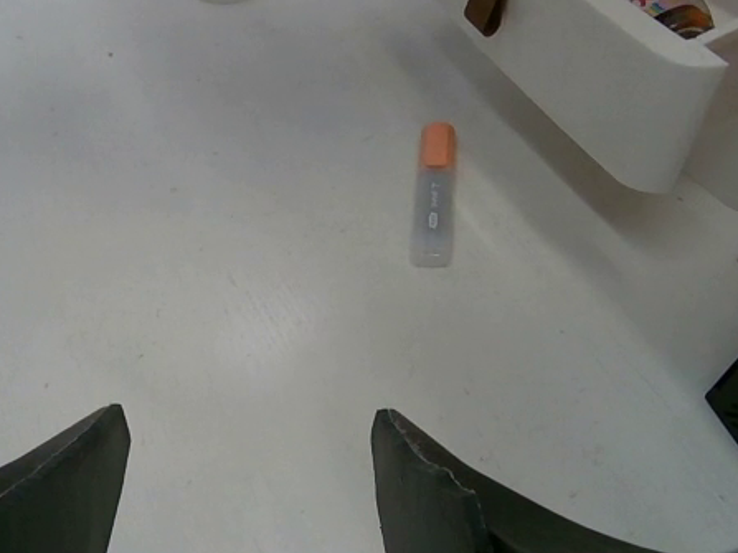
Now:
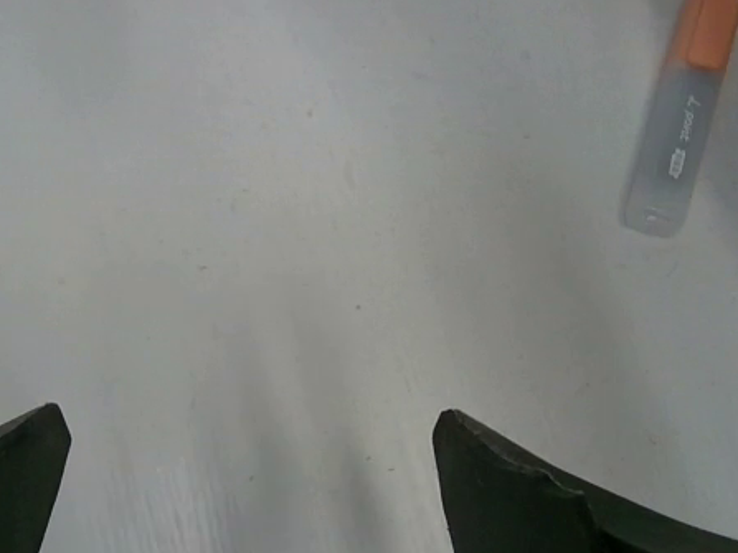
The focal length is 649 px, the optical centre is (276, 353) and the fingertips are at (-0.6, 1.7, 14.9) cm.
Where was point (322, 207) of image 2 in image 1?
[216, 301]
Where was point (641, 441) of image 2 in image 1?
[458, 394]
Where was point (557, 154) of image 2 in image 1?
[362, 234]
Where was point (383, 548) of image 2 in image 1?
[292, 508]
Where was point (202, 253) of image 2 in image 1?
[139, 346]
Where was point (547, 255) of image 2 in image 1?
[369, 294]
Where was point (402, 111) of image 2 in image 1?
[260, 235]
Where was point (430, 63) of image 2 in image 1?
[274, 205]
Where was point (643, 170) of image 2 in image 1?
[416, 229]
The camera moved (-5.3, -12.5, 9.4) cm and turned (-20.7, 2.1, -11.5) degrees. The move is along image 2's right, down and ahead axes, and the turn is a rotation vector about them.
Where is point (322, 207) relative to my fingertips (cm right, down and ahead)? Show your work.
Match in image 1: (216, 301)
Lens distortion: small
Without the rotation = (216, 301) rotated by (20.7, -2.1, 11.5) degrees = (222, 32)
Shift in y = 32 - 207 = -175 px
Pixels from centre = 32 - 353 = -321 px
Depth = (focal length * move down - pixels from centre * move ahead) / shift = (649 * (-12.5) - (-321) * 9.4) / (-175) = (-8112.5 - (-3017.4)) / (-175) = -5095.1 / (-175) = 29.1 cm
Right of the camera = (x - centre x) * depth / focal length = (322 - 276) * 29.1 / 649 = 2.1 cm
Down from the camera = (y - centre y) * depth / focal length = (207 - 353) * 29.1 / 649 = -6.5 cm
From the fingertips = (right, down, depth) - fingertips = (2.1, -6.5, 29.1) - (-0.6, 1.7, 14.9) = (2.7, -8.2, 14.2) cm
If I closed now, would that point be between the fingertips? no
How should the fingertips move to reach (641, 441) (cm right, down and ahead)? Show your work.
Match in image 1: (458, 394)
Lens distortion: small
Without the rotation = (458, 394) rotated by (20.7, -2.1, 11.5) degrees = (450, 191)
Shift in y = 191 - 441 = -250 px
Pixels from centre = 191 - 353 = -162 px
Depth = (focal length * move down - pixels from centre * move ahead) / shift = (649 * (-12.5) - (-162) * 9.4) / (-250) = (-8112.5 - (-1522.8)) / (-250) = -6589.7 / (-250) = 26.4 cm
Right of the camera ≈ 15.0 cm
Down from the camera ≈ 3.6 cm
From the fingertips = (right, down, depth) - fingertips = (15.0, 3.6, 26.4) - (-0.6, 1.7, 14.9) = (15.6, 1.9, 11.5) cm
If I closed now, would that point be between the fingertips? no
